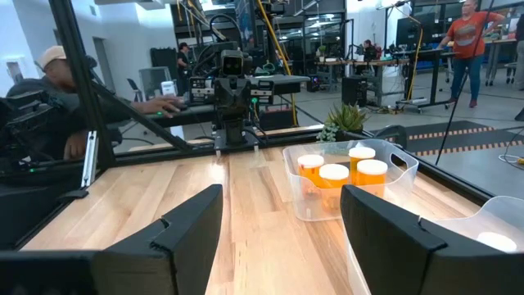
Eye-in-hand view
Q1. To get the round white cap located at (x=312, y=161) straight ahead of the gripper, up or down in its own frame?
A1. down

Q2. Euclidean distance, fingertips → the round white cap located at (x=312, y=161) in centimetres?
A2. 36.3 cm

